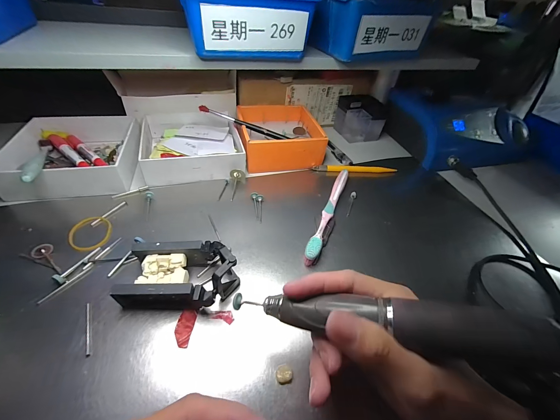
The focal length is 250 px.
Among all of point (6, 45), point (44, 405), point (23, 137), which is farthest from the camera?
point (23, 137)

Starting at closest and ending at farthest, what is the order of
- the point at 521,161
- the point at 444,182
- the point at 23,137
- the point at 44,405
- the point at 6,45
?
the point at 6,45 → the point at 44,405 → the point at 23,137 → the point at 444,182 → the point at 521,161

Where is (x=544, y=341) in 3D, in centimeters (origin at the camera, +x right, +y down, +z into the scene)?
(23.7, 11.8, 22.8)

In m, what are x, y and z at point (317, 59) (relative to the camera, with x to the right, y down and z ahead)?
(0.052, -0.209, 0.353)

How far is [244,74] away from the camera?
39.4 cm

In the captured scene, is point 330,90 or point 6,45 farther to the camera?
point 330,90

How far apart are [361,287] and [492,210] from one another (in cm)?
32.1

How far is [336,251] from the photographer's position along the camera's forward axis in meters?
0.280

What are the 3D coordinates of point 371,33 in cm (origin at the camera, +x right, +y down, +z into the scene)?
(11.4, -22.2, 31.9)

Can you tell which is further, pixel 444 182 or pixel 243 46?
pixel 444 182

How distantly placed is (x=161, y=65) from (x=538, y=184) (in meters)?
0.605

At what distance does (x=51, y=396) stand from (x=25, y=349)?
0.252 ft

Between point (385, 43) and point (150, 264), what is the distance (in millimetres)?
388

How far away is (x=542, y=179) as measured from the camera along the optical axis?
43.7 cm

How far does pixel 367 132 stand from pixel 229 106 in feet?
0.819

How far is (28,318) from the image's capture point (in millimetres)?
287

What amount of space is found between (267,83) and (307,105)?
0.087 metres

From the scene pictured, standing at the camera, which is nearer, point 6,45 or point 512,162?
point 6,45

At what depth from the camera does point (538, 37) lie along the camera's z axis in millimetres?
474

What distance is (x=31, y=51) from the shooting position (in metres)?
0.269

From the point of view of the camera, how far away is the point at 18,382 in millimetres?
278

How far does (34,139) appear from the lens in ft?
1.147

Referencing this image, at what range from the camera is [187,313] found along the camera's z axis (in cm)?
21.7
